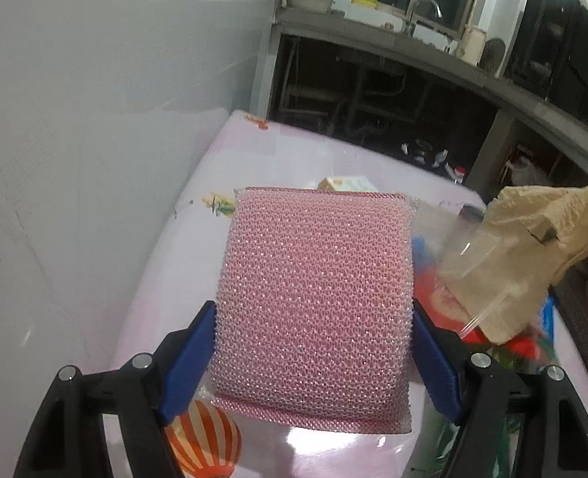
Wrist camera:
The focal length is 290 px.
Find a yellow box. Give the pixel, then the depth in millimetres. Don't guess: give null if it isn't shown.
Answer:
(x=348, y=182), 404 mm
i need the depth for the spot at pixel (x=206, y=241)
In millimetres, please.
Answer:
302 mm or so.
